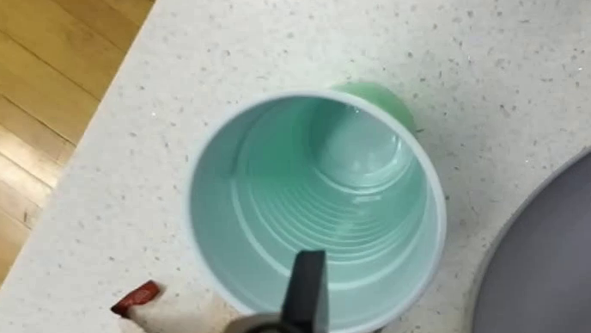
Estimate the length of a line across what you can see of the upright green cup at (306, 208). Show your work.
Real size: about 9.0 cm
Endpoints: (193, 171), (440, 252)
Size in the image = sqrt((440 - 193)^2 + (252 - 171)^2) = 260 px
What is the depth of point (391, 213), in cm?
29.6
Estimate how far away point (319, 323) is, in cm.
13.1
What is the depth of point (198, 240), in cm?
22.3
